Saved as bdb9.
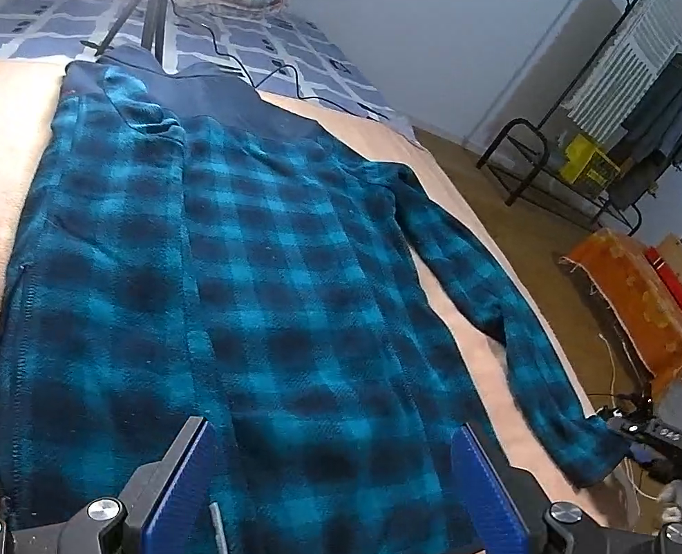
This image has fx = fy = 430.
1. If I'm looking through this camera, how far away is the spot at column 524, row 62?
approx. 190.3cm
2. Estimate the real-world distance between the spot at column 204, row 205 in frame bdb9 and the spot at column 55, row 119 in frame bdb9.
approx. 18.8cm
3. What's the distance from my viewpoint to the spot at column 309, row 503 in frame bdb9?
approx. 22.5cm
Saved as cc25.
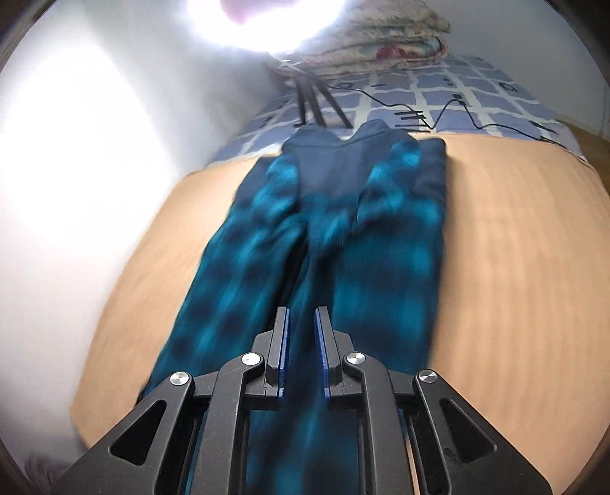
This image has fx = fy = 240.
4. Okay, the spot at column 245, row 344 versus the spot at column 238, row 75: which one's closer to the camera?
the spot at column 245, row 344
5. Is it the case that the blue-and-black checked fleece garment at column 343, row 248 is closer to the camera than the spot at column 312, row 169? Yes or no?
yes
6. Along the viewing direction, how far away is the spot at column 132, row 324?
approx. 34.2cm
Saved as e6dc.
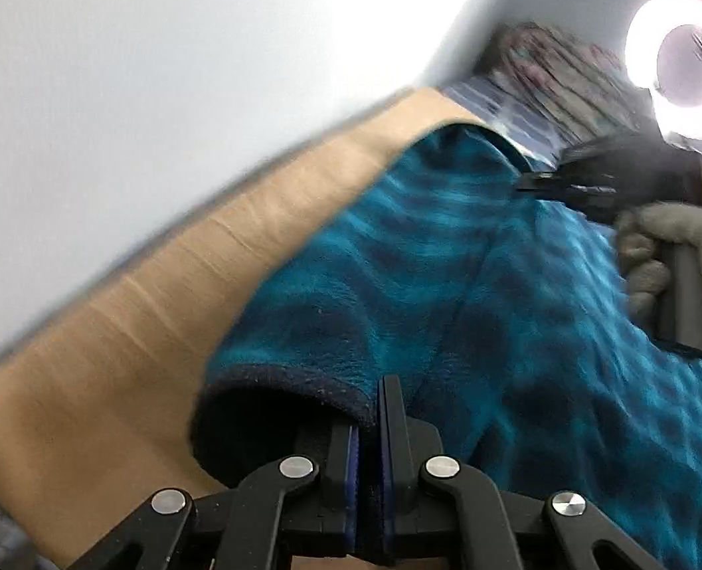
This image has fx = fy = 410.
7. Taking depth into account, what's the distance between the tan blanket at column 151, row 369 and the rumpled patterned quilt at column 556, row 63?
approx. 119.6cm
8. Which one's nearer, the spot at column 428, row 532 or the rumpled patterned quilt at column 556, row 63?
the spot at column 428, row 532
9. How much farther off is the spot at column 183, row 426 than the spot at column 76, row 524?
approx. 4.4cm
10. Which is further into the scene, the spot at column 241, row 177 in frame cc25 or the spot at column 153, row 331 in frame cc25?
the spot at column 241, row 177 in frame cc25
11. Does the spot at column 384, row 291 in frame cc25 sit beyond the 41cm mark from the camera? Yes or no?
no
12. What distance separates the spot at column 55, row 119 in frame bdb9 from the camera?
approx. 33.3cm
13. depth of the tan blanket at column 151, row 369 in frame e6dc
approx. 15.9cm
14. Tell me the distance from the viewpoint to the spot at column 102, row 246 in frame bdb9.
approx. 26.5cm
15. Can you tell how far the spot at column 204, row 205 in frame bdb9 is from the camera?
approx. 36.9cm
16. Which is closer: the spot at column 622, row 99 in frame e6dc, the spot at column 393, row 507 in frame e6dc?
the spot at column 393, row 507 in frame e6dc
